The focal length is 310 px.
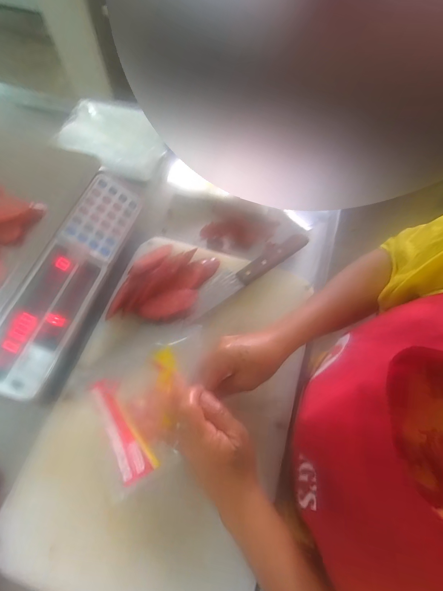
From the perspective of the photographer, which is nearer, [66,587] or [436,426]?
[436,426]

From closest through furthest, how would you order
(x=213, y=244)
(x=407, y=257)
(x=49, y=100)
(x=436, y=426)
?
(x=436, y=426)
(x=407, y=257)
(x=213, y=244)
(x=49, y=100)

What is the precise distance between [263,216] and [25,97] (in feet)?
2.032

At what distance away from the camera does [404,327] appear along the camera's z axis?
252 mm

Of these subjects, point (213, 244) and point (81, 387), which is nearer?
point (81, 387)

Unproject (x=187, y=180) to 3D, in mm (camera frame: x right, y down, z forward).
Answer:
(-63, -210, 561)

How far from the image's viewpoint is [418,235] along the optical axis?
34.6 cm

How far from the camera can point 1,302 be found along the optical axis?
15.07 inches

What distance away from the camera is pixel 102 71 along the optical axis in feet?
5.035

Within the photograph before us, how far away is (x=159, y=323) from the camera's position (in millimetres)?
429

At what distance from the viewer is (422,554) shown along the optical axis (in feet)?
0.586

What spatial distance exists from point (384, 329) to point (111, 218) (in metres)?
0.411

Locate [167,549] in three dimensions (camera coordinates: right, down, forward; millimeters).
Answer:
(-58, 274, 331)

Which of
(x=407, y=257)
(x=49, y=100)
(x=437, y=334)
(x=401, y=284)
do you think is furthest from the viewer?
(x=49, y=100)

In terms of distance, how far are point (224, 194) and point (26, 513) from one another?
529 mm

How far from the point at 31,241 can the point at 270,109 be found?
1.190 ft

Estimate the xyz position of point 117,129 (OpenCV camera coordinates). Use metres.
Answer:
(-0.203, -0.322, 0.595)

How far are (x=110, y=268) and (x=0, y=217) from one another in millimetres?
148

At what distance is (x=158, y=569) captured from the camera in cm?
32.3

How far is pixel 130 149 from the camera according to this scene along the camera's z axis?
23.17 inches

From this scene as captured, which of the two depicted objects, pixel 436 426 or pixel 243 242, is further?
pixel 243 242

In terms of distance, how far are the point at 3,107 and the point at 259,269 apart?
687 millimetres

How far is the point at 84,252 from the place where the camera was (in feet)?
1.468
